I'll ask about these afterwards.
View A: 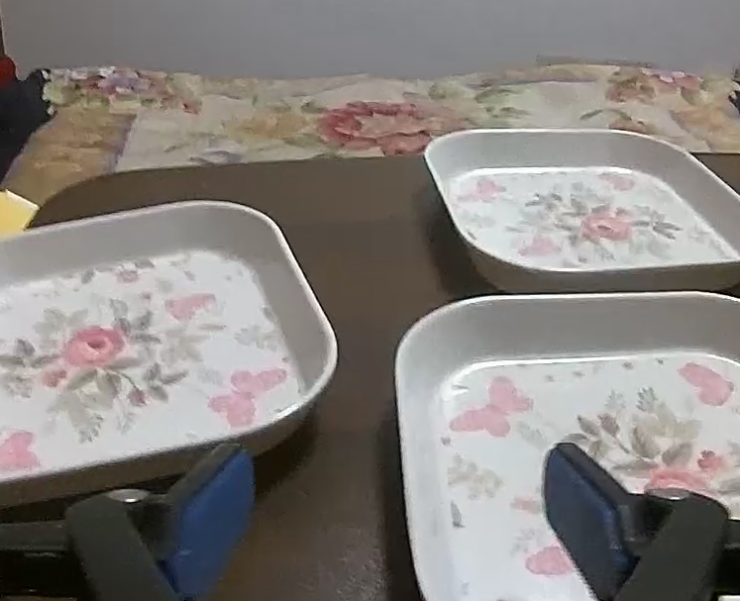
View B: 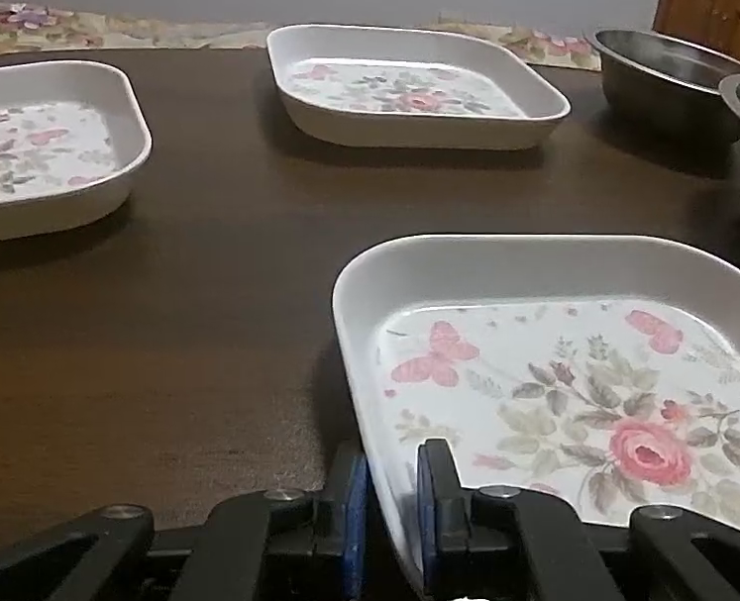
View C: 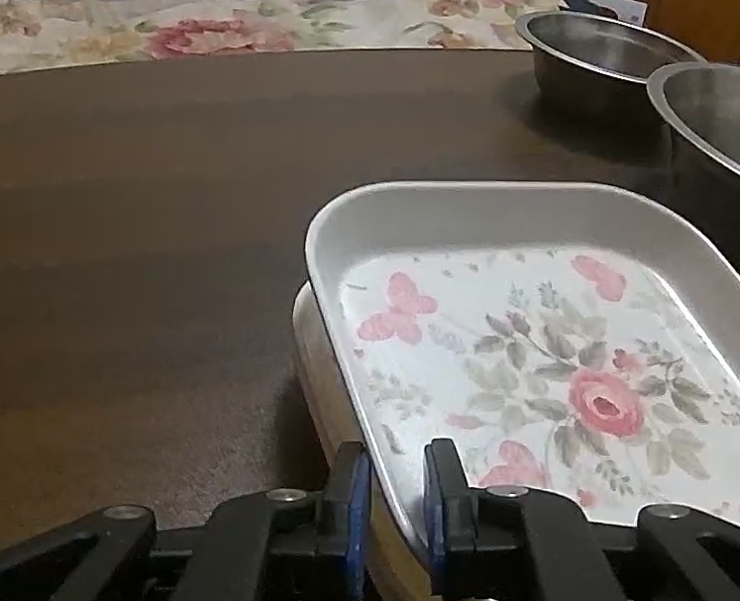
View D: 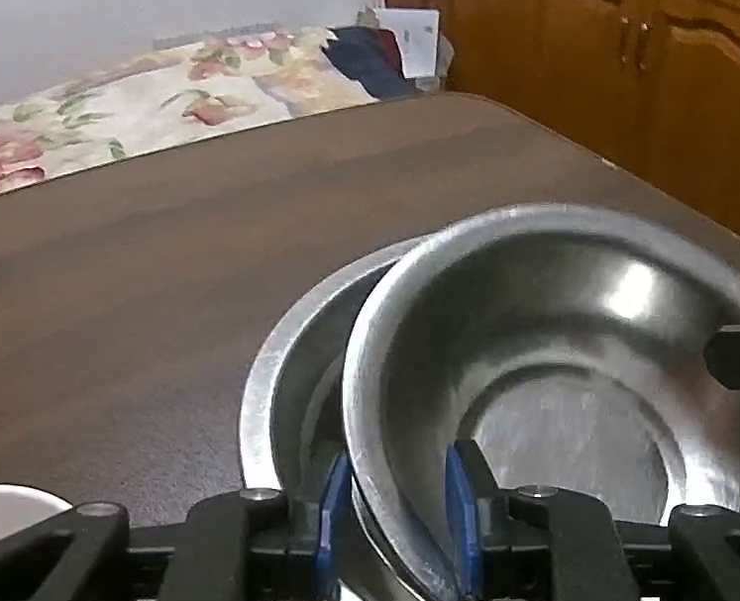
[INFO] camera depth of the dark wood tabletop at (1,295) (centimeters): 32
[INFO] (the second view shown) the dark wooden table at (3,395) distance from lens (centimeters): 19
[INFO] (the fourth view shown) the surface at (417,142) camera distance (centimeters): 46
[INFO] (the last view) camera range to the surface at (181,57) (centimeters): 143
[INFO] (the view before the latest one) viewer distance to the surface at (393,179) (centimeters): 35
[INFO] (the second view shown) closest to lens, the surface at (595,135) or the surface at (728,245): surface at (728,245)
